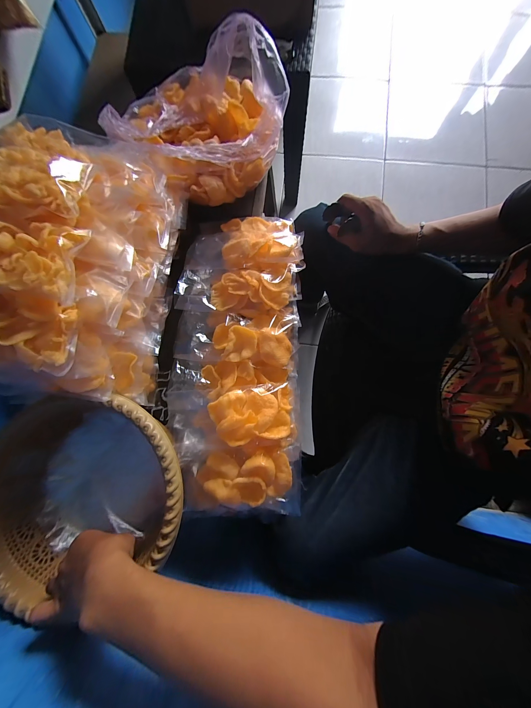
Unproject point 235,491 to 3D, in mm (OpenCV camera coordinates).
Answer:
(-42, 192, 352)

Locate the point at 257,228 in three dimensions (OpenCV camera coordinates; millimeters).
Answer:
(-16, -241, 455)

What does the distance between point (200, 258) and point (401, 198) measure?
1042 mm

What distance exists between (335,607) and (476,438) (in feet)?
1.08

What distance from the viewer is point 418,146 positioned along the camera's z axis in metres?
0.99

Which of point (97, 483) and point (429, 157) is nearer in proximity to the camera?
point (97, 483)

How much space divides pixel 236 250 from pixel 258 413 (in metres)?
0.27

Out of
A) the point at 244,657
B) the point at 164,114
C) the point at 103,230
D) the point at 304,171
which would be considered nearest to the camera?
the point at 244,657

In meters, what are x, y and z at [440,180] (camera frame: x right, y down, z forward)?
(0.722, -0.724, 0.979)

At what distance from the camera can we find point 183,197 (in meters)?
0.44

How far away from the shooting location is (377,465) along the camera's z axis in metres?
0.41

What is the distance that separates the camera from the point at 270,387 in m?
0.38

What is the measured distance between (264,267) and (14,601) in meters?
0.55

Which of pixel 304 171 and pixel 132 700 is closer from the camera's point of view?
pixel 132 700

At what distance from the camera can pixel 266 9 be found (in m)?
0.53

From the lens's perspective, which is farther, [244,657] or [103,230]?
[103,230]

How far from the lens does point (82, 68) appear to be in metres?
0.84

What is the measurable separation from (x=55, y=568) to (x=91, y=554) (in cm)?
15.3

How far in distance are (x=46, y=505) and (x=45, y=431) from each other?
0.11 meters

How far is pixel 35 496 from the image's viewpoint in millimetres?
377

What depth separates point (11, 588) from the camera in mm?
310

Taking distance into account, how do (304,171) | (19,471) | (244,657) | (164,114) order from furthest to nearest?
(304,171) → (164,114) → (19,471) → (244,657)

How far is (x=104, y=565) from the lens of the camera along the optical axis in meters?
0.25
